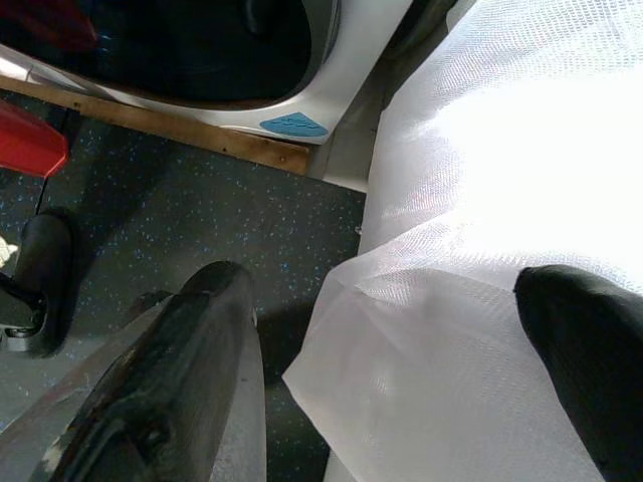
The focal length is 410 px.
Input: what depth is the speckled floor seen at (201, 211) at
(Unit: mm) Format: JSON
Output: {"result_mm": 604}
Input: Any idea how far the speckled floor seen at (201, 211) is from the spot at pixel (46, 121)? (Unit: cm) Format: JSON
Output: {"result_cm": 26.1}
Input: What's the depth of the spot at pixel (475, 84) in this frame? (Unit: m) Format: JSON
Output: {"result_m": 0.184}
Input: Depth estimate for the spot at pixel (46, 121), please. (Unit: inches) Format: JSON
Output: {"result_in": 23.2}
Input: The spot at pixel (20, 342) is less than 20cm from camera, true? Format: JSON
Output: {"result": false}
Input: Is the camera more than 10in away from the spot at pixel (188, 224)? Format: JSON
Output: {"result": true}
